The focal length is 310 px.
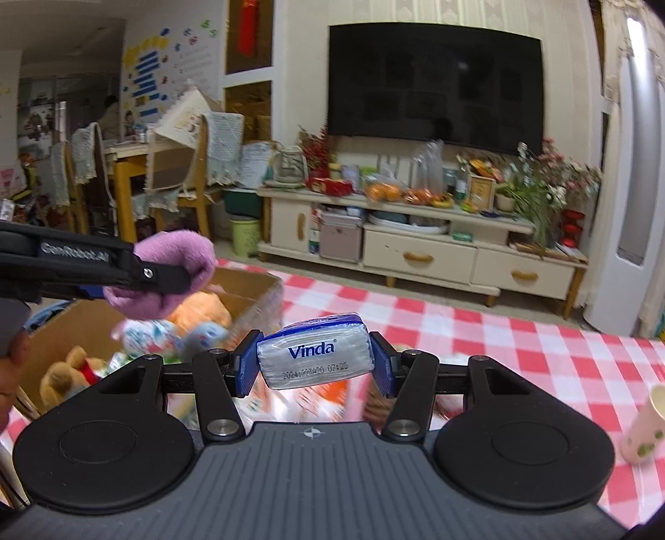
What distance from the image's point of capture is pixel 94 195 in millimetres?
1362

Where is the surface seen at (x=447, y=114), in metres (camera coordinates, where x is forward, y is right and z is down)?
(1.237, 0.610, -0.683)

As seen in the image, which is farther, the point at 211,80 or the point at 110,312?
the point at 211,80

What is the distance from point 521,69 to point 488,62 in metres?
0.169

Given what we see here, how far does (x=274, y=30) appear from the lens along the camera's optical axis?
1.417 metres

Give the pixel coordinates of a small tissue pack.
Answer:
[314, 353]

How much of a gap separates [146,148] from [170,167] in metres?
0.173

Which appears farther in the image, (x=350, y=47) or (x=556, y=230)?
(x=350, y=47)

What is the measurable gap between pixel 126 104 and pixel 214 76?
42.10 inches

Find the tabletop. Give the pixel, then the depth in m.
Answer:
(477, 327), 0.418 m

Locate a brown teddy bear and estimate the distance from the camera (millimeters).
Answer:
(69,374), 191 millimeters

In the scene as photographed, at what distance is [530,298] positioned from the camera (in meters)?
1.248

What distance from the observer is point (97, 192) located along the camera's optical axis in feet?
4.397

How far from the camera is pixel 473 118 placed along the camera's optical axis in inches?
46.91

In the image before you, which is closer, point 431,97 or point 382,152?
point 431,97

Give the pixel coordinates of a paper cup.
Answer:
[646, 428]

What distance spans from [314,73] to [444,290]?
1.300 metres

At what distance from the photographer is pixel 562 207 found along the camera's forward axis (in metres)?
1.016

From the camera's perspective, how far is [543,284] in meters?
1.081

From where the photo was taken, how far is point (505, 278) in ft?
3.769

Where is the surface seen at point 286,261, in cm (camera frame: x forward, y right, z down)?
(163.8, -16.3, 0.4)
